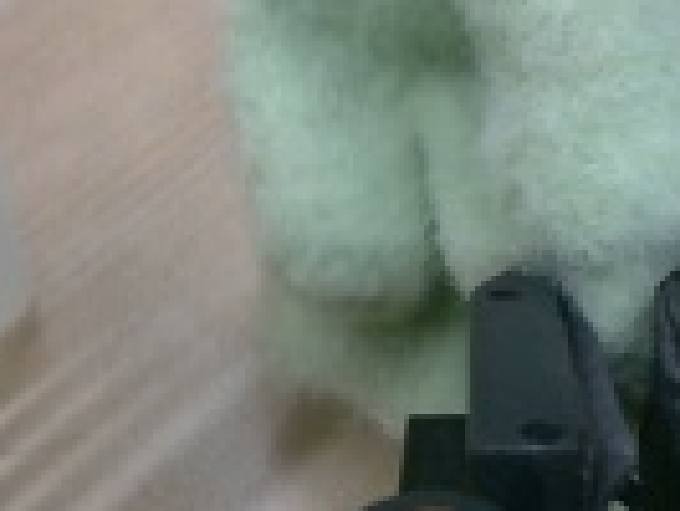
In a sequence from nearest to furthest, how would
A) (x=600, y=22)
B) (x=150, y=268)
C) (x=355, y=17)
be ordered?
(x=600, y=22), (x=355, y=17), (x=150, y=268)

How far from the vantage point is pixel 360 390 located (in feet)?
0.460

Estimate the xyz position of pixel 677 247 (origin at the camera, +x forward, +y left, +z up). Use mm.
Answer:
(100, -31, 1)

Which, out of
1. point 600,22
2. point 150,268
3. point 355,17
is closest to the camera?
point 600,22

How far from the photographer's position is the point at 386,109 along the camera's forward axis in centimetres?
12.5

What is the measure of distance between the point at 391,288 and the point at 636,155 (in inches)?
1.32

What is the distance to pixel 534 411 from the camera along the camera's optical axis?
2.95 inches

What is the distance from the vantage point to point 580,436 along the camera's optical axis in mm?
72

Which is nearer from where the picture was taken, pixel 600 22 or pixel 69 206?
pixel 600 22

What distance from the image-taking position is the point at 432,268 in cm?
12.6

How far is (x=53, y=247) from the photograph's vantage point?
0.166 metres

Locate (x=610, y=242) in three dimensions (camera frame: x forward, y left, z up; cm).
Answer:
(9.7, -2.4, 0.1)

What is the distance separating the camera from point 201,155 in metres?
0.176

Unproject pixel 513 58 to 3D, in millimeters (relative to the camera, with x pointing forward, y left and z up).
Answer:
(107, -17, 19)

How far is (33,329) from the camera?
0.520 ft

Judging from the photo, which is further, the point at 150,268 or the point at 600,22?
the point at 150,268

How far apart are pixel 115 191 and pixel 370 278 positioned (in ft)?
0.200

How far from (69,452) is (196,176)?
4.7cm

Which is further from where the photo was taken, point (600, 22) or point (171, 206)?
point (171, 206)

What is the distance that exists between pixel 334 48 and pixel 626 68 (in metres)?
0.035

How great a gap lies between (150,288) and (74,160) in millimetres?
26

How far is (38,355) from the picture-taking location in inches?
6.16
